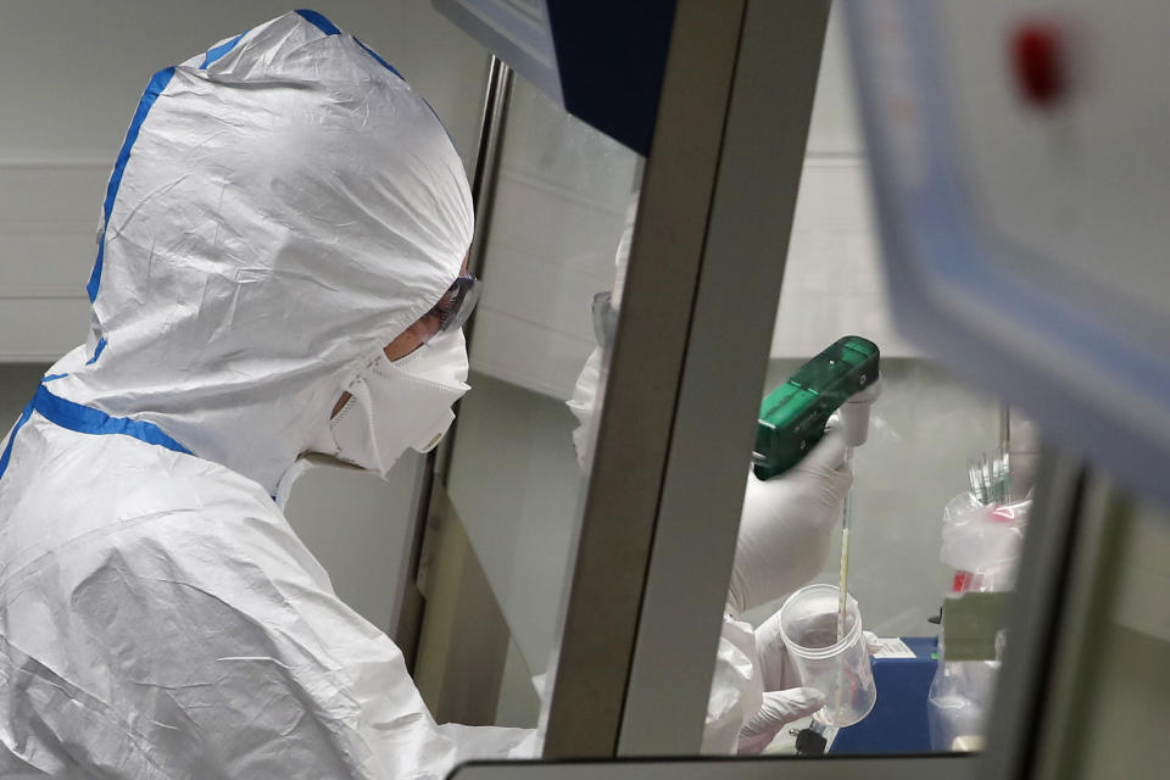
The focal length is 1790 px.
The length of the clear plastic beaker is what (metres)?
0.097
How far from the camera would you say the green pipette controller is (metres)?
1.106
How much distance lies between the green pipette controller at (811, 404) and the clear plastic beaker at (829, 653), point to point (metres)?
0.190
